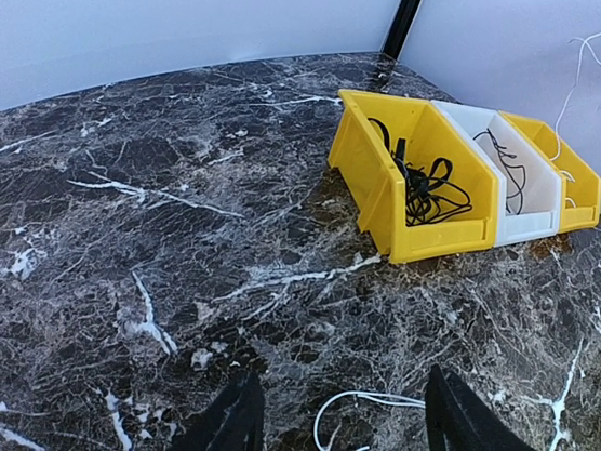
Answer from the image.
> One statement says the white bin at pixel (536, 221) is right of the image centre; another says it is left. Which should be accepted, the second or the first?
the first
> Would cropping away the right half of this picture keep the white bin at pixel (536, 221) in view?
no
